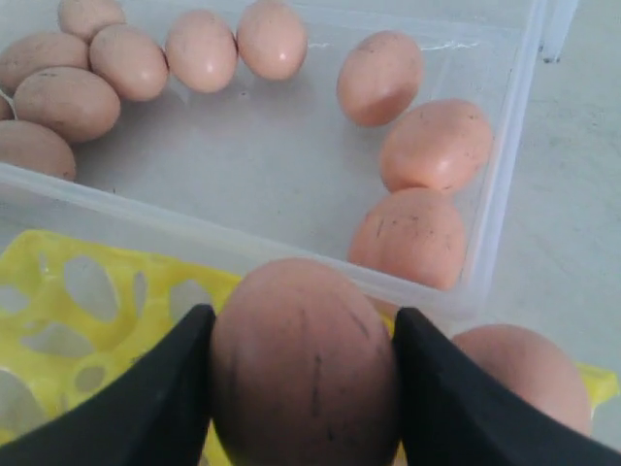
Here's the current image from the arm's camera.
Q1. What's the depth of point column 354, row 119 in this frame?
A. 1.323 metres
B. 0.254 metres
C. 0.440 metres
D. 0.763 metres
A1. B.

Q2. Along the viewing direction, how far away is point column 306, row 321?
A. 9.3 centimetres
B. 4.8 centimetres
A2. A.

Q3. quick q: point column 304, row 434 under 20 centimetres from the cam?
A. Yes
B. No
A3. A.

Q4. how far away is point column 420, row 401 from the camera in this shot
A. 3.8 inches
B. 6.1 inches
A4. A.

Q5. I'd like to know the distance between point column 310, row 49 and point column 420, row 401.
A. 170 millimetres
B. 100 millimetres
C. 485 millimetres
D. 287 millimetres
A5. D.

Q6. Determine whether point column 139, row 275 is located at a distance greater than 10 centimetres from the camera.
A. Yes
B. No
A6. A.

